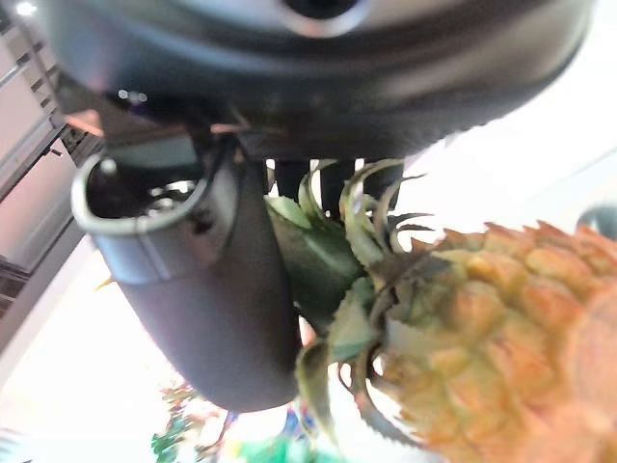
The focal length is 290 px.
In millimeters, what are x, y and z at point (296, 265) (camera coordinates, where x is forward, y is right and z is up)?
(101, -3, -9)

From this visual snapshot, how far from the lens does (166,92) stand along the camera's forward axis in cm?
4.8

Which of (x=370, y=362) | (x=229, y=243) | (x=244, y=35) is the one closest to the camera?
(x=244, y=35)

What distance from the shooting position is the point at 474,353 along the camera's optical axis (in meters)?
0.07

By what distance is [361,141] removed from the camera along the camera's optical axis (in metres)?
0.06

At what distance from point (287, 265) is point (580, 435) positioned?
8.5 cm

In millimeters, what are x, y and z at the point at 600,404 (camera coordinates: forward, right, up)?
(62, 65, -37)

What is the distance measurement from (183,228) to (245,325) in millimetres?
32

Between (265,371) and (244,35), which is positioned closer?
(244,35)

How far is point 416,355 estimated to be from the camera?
7.6 cm

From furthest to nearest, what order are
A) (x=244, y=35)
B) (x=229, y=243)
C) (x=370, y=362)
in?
(x=370, y=362) > (x=229, y=243) > (x=244, y=35)

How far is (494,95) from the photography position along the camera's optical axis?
49 mm

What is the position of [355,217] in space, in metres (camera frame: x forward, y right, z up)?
(0.104, 0.018, 0.008)

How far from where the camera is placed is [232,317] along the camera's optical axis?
0.233 feet

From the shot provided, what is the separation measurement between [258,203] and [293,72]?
0.03 meters

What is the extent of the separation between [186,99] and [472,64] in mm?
46

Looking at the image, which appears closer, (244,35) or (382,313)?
(244,35)

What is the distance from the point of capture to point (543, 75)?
4.8cm

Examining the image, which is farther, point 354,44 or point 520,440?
point 520,440

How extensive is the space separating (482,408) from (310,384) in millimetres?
46

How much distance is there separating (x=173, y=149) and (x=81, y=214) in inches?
0.87

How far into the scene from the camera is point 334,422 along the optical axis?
3.32 inches

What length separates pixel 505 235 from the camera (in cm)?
7.8
